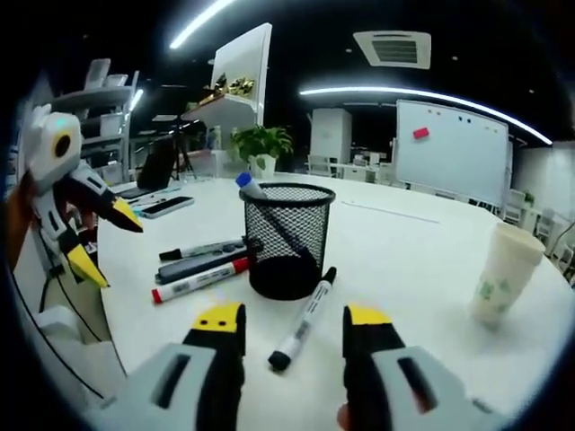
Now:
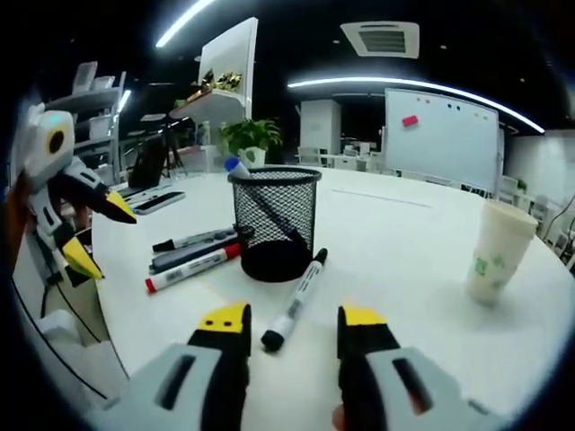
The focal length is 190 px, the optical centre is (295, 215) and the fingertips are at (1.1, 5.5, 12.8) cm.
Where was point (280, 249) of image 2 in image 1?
[289, 265]
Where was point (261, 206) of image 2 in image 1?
[273, 222]
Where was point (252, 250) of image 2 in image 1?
[260, 265]
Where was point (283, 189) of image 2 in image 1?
[296, 211]
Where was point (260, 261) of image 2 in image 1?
[269, 277]
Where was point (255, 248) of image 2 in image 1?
[264, 263]
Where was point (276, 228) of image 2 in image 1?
[286, 244]
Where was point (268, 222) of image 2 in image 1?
[278, 238]
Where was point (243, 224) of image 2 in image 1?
[253, 238]
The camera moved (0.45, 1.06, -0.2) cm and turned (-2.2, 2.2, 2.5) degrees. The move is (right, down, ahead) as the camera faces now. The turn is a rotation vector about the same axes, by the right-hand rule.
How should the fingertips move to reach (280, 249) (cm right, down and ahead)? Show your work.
Same point in image 1: (289, 265)
Lens distortion: too large to triangulate
Depth ≈ 16.1 cm
Right of the camera = (x − centre x) × depth ÷ focal length = (280 − 295) × 16.1 ÷ 190 = -1.3 cm
Down from the camera = (y − centre y) × depth ÷ focal length = (249 − 215) × 16.1 ÷ 190 = 2.9 cm
Offset = (right, down, depth) − fingertips = (-1.3, 2.9, 16.1) − (1.1, 5.5, 12.8) = (-2.4, -2.6, 3.3) cm
If I closed now, would that point be between the fingertips? no
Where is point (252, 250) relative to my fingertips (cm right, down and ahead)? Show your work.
Same point in image 1: (260, 265)
Lens distortion: small
Without the rotation = (260, 265) rotated by (2.2, -2.2, -2.5) degrees = (255, 259)
Shift in y = 259 − 250 = 9 px, too small to triangulate
Depth ≈ 16.5 cm
Right of the camera ≈ -3.9 cm
Down from the camera ≈ 3.2 cm
Offset = (right, down, depth) − fingertips = (-3.9, 3.2, 16.5) − (1.1, 5.5, 12.8) = (-5.0, -2.3, 3.7) cm
If I closed now, would that point be between the fingertips? no
